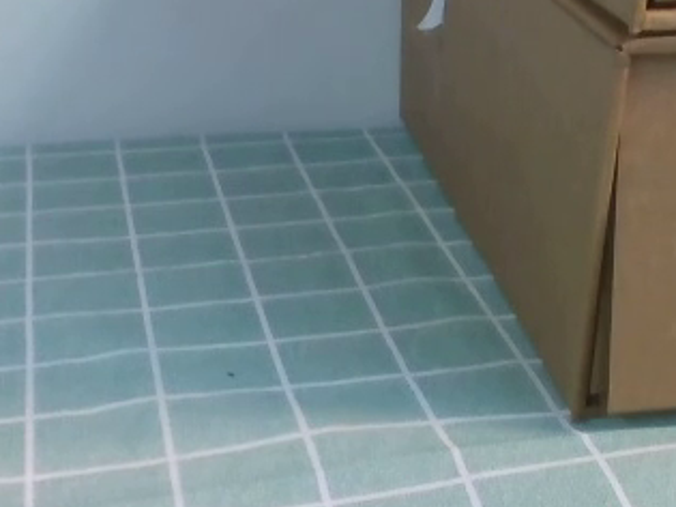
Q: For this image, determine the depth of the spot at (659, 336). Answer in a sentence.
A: The spot at (659, 336) has a depth from the camera of 18.8 inches.
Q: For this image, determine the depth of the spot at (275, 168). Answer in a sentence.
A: The spot at (275, 168) has a depth from the camera of 30.1 inches.
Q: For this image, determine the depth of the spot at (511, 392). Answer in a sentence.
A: The spot at (511, 392) has a depth from the camera of 20.4 inches.
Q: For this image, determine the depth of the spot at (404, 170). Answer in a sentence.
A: The spot at (404, 170) has a depth from the camera of 29.9 inches.
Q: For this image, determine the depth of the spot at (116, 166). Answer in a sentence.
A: The spot at (116, 166) has a depth from the camera of 30.3 inches.
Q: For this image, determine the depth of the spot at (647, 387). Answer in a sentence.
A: The spot at (647, 387) has a depth from the camera of 19.0 inches.
